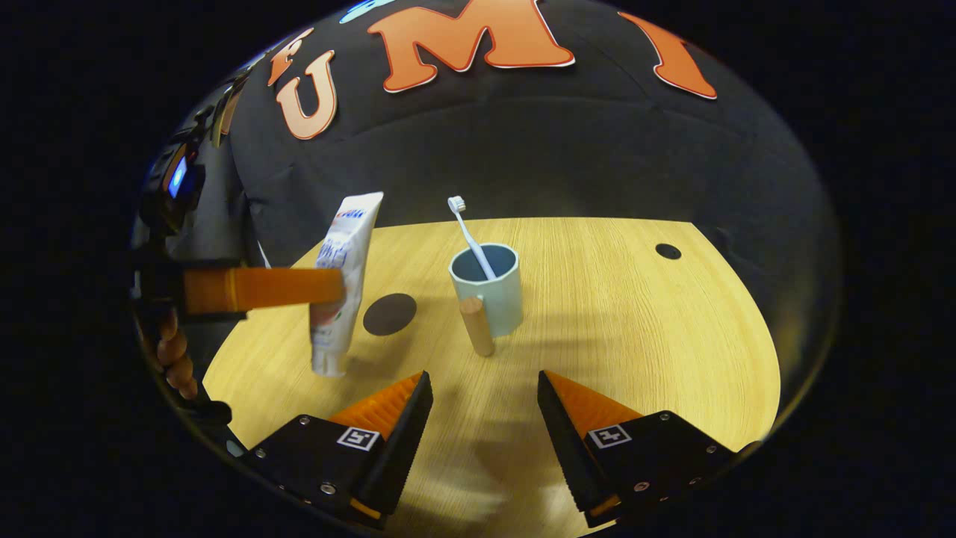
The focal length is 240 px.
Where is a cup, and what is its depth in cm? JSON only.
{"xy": [499, 292], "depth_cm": 23.7}
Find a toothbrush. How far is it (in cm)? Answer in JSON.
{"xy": [456, 202], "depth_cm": 26.4}
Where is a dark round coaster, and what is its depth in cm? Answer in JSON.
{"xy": [390, 314], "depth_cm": 35.9}
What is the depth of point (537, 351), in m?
0.260
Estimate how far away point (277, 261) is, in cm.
67.7
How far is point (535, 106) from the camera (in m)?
0.317
